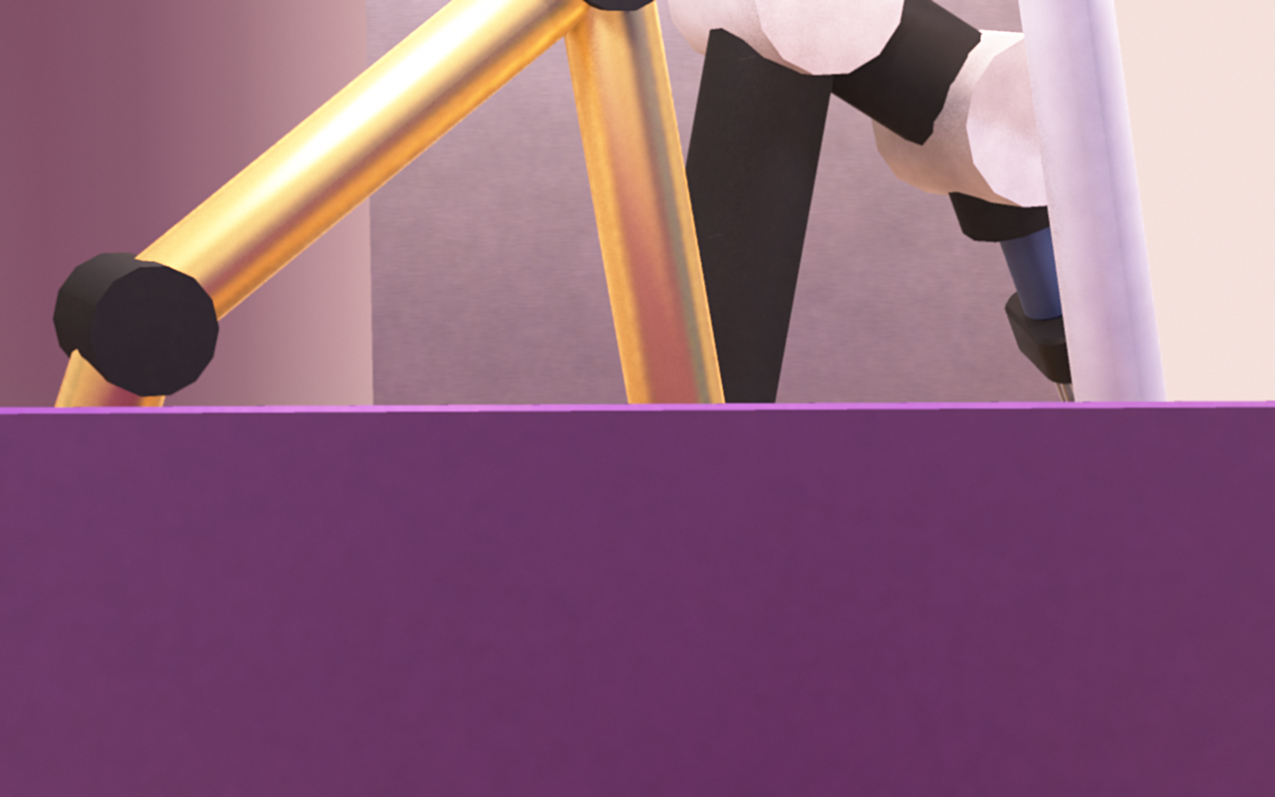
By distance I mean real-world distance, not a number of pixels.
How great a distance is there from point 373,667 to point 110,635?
0.125 metres

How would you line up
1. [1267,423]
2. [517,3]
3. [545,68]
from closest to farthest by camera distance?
[1267,423] → [517,3] → [545,68]

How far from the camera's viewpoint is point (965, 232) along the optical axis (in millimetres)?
2594

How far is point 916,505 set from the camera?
1860mm

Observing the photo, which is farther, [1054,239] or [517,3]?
[1054,239]

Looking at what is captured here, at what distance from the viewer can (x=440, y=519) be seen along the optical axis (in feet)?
6.116

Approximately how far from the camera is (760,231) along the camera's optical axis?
2.491 meters

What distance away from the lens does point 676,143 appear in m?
2.235

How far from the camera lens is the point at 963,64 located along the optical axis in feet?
8.271

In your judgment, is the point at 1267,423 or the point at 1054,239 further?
the point at 1054,239

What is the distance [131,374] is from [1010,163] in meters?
0.668

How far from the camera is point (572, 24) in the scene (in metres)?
2.201

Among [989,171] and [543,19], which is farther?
[989,171]

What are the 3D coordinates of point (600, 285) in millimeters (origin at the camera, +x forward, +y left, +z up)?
(3543, 33, 100)

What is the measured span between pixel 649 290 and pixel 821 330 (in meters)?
1.320

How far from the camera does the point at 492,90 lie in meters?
2.185

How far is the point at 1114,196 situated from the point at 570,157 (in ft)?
4.065

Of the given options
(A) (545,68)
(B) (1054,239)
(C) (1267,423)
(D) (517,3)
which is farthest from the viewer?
(A) (545,68)

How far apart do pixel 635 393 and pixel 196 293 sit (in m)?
0.285

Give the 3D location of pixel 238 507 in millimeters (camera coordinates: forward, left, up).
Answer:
(1865, 187, -51)

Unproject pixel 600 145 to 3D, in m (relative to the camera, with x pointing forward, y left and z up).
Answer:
(2.224, 0.021, 0.141)

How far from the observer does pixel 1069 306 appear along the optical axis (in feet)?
7.771

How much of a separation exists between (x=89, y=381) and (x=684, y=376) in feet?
1.133
